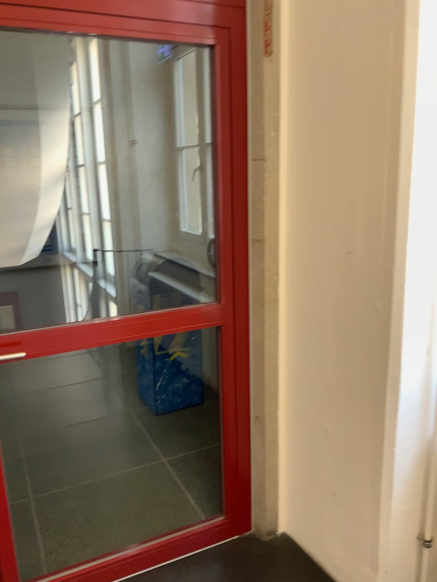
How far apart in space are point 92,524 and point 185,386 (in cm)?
125

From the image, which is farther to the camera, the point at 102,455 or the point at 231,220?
the point at 102,455

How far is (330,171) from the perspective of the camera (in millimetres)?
1697

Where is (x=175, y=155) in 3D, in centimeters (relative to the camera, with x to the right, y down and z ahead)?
(-36, -114, 413)

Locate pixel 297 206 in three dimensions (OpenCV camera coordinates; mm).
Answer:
(303, -323, 1863)

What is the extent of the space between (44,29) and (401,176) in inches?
45.8

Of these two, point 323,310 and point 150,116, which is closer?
point 323,310

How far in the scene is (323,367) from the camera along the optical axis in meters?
1.88

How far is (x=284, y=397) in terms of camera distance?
2.08m

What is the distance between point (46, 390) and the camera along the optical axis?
377cm

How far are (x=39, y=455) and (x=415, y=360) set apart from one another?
2.24m

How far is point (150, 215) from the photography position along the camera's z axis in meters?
4.34

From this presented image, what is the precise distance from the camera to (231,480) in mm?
2164

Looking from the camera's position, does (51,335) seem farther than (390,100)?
Yes

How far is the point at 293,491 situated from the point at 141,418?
1.46m

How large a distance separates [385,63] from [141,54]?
127 inches

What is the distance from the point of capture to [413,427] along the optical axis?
1.63 metres

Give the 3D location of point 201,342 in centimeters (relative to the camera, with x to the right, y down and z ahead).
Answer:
(-12, 36, 348)

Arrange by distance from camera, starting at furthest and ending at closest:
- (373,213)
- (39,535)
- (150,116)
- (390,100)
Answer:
(150,116), (39,535), (373,213), (390,100)

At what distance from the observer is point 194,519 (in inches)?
92.9

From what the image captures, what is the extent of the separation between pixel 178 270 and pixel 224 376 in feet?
4.47

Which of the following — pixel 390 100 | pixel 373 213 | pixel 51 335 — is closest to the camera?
pixel 390 100

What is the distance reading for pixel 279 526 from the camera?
7.24 feet
